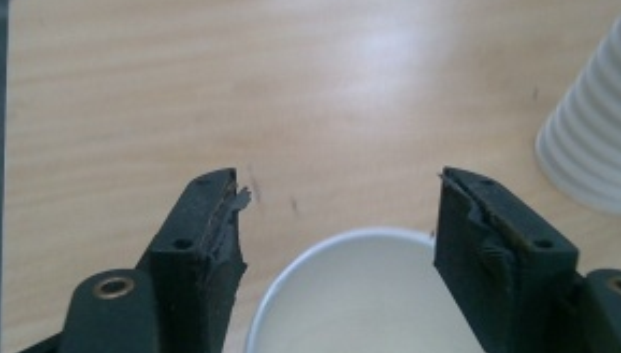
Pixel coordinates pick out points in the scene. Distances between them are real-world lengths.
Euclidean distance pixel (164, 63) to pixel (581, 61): 14.7in.
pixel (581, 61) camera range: 17.2in.
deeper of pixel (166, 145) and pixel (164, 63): Pixel (164, 63).
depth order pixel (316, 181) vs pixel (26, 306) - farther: Pixel (316, 181).
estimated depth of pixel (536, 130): 14.5in.
